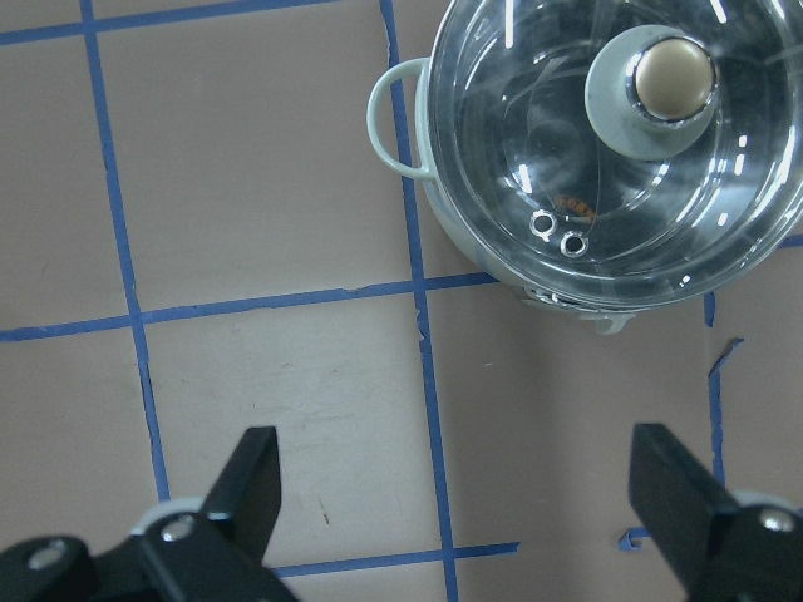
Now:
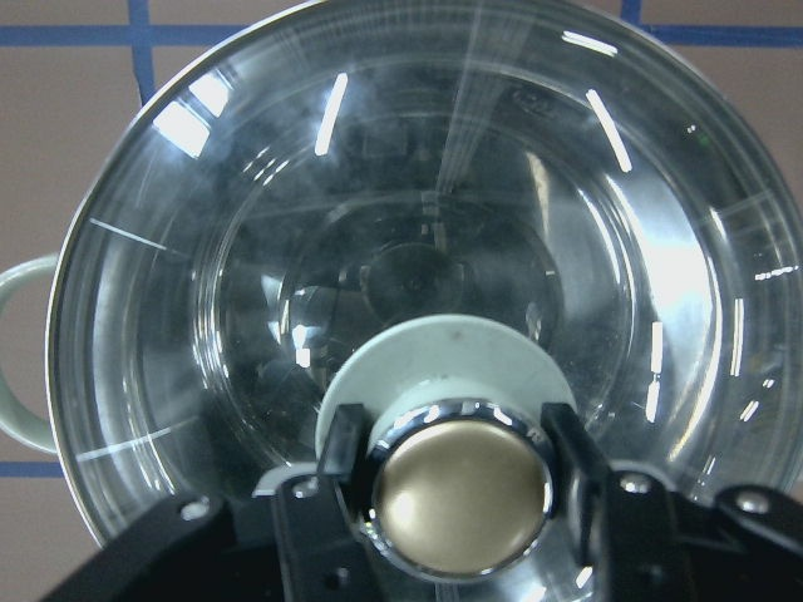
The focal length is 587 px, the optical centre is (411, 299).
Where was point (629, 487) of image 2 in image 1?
moved
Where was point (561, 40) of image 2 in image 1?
out of view
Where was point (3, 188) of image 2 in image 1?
[294, 99]
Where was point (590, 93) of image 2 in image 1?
out of view
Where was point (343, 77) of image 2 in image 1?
out of view
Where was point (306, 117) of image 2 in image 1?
out of view
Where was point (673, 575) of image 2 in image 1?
on the gripper
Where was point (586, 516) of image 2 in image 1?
on the gripper
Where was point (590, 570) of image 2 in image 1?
on the gripper
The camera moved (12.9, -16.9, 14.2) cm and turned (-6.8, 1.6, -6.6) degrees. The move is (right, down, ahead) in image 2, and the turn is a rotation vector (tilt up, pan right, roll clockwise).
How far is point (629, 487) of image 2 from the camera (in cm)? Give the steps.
Match in image 1: it moved, so can't triangulate
Depth by eye ≈ 10.8 cm
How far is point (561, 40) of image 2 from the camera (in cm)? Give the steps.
Match in image 1: out of view, so can't triangulate
Depth by eye ≈ 17.2 cm
